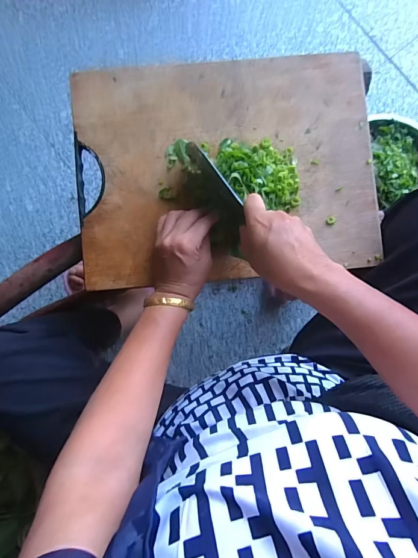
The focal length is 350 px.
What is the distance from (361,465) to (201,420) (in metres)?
0.221

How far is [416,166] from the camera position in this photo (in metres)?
0.826

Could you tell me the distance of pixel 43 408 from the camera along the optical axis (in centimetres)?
46.9

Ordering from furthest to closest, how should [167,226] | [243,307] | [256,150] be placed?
[243,307] > [256,150] > [167,226]

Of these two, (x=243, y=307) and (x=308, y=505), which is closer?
(x=308, y=505)

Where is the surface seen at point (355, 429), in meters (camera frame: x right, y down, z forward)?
(0.093, 0.096, 0.224)

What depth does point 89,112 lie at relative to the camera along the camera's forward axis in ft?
1.546

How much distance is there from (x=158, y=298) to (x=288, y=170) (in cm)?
24.1

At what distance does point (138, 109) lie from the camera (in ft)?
1.561

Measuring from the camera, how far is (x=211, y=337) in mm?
859

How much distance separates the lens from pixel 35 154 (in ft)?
2.966

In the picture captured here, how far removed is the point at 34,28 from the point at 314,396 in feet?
3.689

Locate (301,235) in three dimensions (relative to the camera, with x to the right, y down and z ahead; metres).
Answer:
(0.093, -0.044, 0.354)

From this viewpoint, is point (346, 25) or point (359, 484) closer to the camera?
point (359, 484)

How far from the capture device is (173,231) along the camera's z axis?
1.364 feet

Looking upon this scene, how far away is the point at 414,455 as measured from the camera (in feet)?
0.674

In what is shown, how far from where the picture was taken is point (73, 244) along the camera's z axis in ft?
1.673

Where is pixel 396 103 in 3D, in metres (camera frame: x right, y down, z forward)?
(0.471, -0.441, 0.889)

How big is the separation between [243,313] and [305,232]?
51.9cm

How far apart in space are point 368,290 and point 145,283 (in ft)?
0.901

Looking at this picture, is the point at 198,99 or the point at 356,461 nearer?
the point at 356,461

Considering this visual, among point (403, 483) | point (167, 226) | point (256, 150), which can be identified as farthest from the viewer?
point (256, 150)

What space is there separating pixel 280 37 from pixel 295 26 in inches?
1.87
